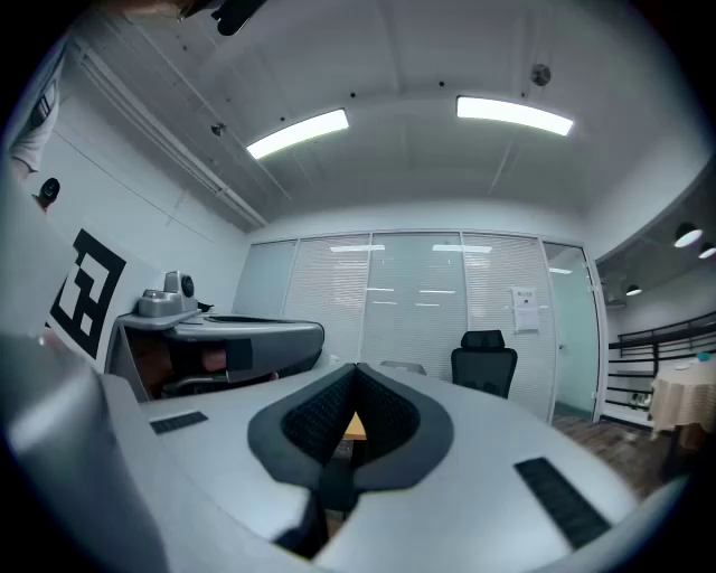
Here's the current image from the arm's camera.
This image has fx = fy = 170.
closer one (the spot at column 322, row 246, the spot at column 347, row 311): The spot at column 347, row 311
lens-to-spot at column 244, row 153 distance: 1.9 m
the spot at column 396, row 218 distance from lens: 2.0 m
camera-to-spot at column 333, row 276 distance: 2.0 m
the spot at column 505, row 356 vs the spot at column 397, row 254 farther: The spot at column 397, row 254
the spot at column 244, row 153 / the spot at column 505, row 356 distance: 3.9 m
